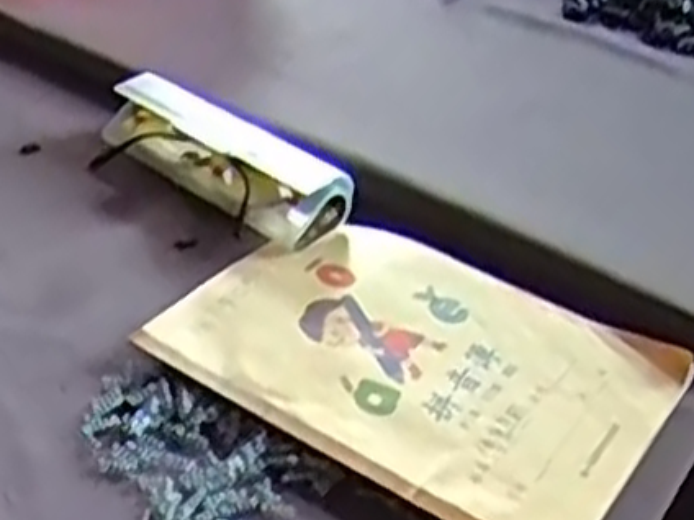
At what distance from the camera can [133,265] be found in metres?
0.561

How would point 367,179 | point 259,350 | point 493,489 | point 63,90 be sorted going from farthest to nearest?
1. point 63,90
2. point 367,179
3. point 259,350
4. point 493,489

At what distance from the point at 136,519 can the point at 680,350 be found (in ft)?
0.821

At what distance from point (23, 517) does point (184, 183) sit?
9.25 inches

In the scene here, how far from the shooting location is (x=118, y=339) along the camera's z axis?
0.524 metres

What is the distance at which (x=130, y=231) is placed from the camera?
0.584 meters

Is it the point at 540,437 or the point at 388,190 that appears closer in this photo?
the point at 540,437

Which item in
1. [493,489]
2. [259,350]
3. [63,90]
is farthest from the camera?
[63,90]

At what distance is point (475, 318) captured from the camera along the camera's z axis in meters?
0.548

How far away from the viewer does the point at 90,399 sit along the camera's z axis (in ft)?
1.634

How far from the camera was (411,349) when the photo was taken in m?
0.528

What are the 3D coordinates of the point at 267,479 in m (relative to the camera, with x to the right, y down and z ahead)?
(-0.032, 0.089, 0.469)

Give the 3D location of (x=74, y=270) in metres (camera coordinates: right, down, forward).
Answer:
(-0.134, 0.005, 0.561)

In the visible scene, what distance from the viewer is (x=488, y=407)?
0.503 metres

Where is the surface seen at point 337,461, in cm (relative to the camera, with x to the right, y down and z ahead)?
(-0.4, 8.2, 47.3)

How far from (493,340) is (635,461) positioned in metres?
0.084

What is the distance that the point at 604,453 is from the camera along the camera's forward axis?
48.5cm

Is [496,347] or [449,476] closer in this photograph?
[449,476]

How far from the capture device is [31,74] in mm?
698

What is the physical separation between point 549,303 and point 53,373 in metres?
0.232

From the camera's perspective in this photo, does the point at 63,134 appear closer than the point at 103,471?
No

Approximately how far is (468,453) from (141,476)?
0.441ft
